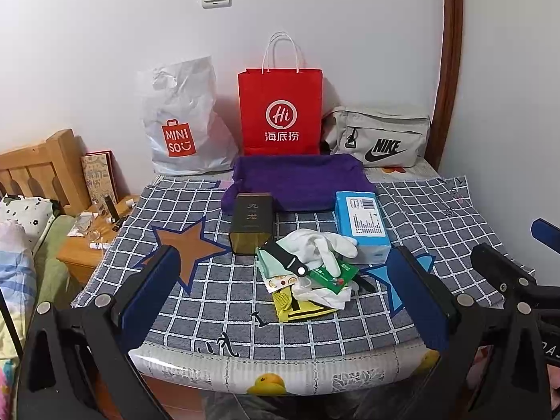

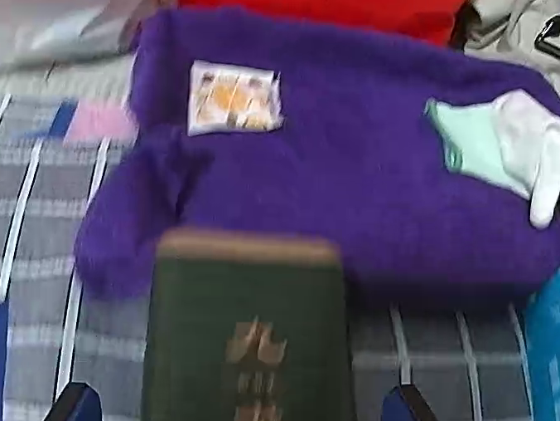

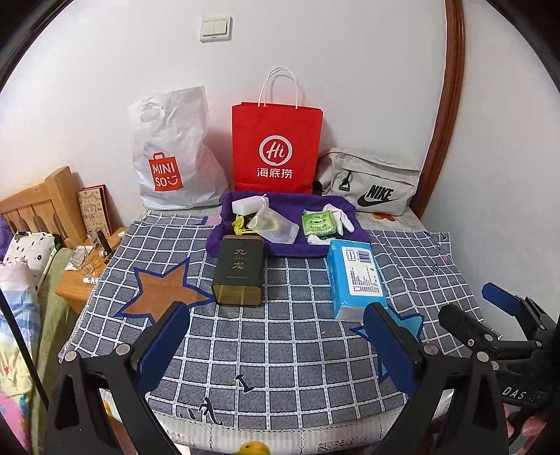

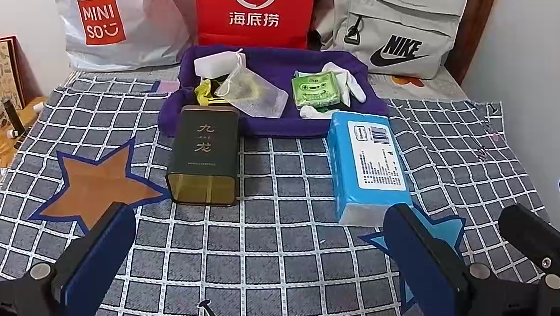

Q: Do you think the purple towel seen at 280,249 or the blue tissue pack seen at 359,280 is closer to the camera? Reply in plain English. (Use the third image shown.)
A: Should be the blue tissue pack.
